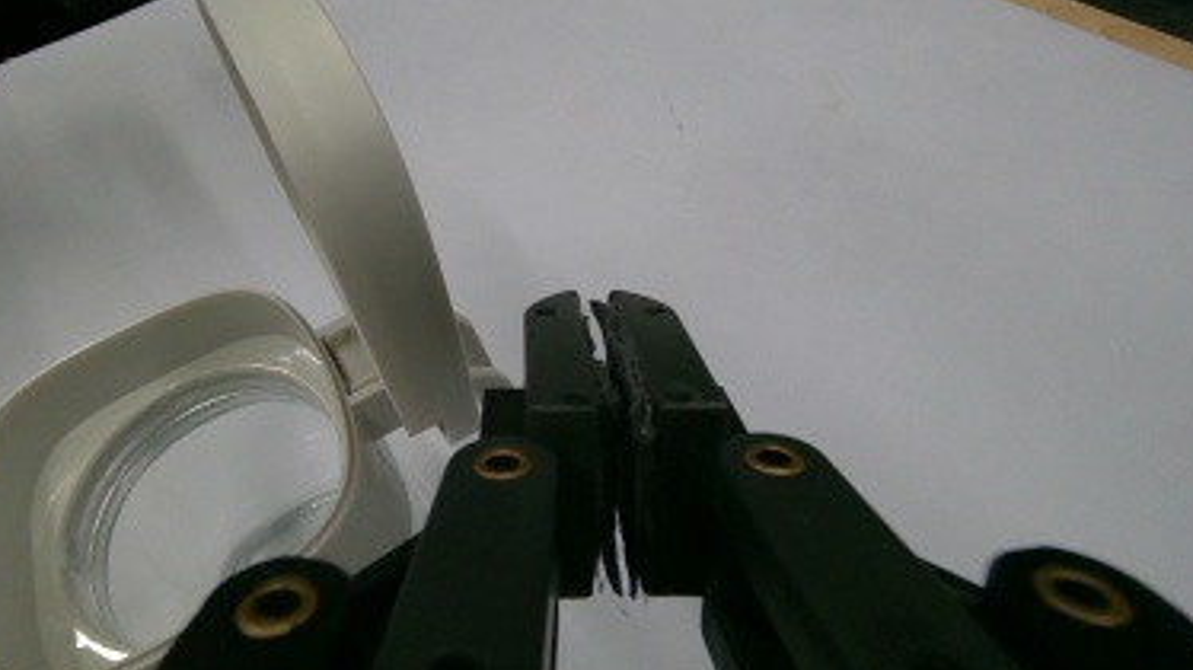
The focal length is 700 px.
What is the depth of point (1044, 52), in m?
0.337
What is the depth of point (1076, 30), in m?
0.344
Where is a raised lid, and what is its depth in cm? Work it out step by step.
Location: (323, 186)
Edge pixels: (294, 200), (397, 149)
Apparent size = sqrt((397 - 294)**2 + (200 - 149)**2) = 115 px
Actual size ~ 1.7 cm
Depth = focal length * actual size / apparent size = 700 * 1.7 / 115 = 10.3 cm
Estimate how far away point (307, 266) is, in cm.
30.6
